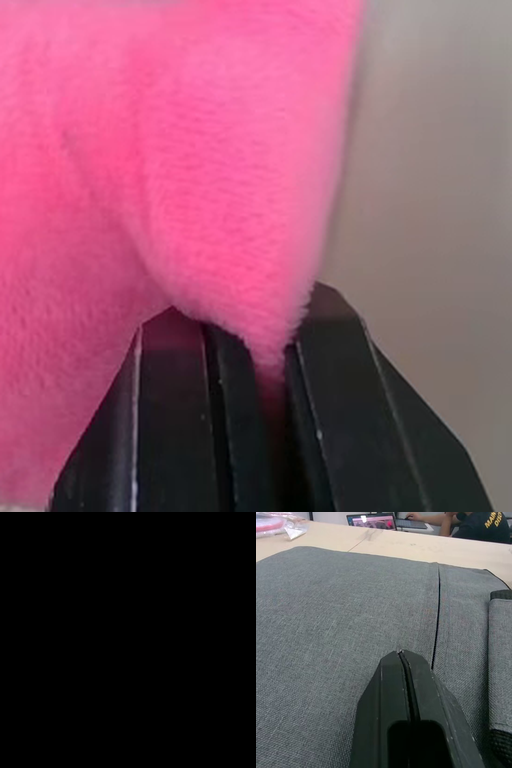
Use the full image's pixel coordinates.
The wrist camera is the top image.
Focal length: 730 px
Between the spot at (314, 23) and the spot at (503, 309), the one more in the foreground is the spot at (314, 23).
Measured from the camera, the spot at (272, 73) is 8.0 cm away.
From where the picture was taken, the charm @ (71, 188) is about 9.3 cm away.
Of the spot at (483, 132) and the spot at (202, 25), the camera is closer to the spot at (202, 25).
